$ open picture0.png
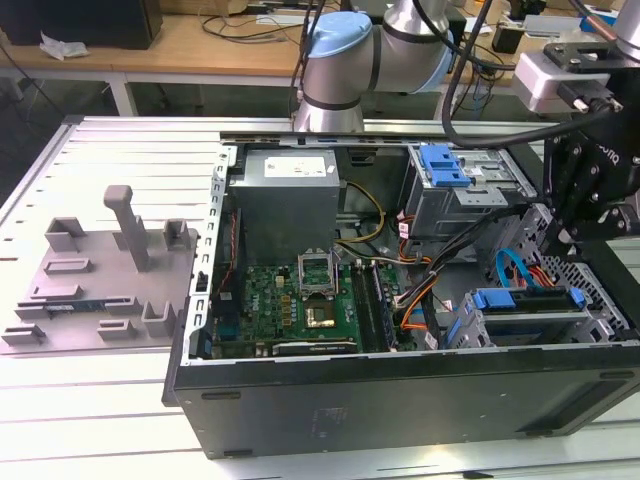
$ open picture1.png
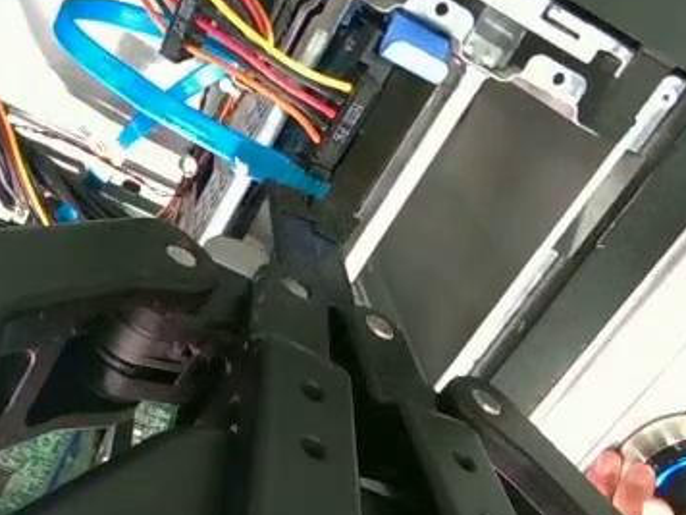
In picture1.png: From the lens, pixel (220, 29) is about 19.3 cm away.
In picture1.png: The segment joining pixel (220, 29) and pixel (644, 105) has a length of 10.6 cm.
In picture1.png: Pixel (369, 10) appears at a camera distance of 19.9 cm.
